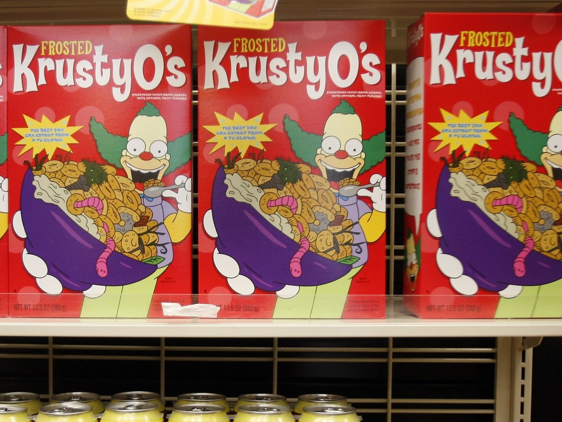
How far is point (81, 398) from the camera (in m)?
1.152
